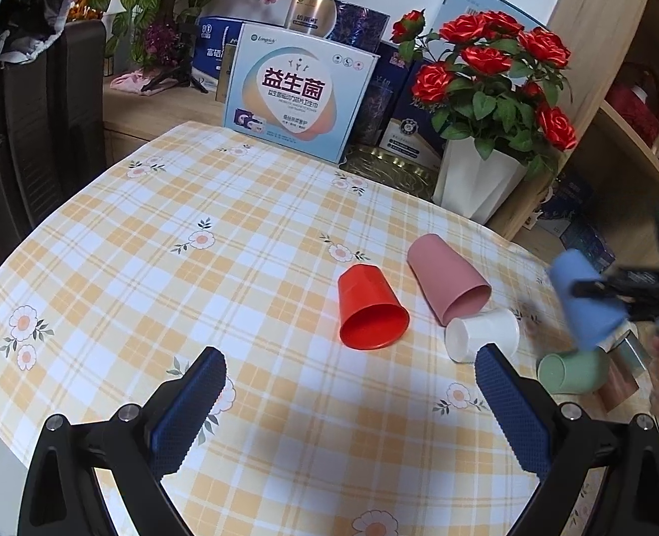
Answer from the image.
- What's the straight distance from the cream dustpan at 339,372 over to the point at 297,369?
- This photo doesn't show any cream dustpan.
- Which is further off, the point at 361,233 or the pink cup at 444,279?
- The point at 361,233
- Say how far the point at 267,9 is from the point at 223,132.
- 46.6 centimeters
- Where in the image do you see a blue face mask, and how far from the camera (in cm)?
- I don't see the blue face mask anywhere in the frame.
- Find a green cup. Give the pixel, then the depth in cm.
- 571,370, 28.2 centimeters
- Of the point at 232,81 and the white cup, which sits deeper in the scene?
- The point at 232,81
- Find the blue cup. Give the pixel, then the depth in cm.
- 584,304, 23.4 centimeters
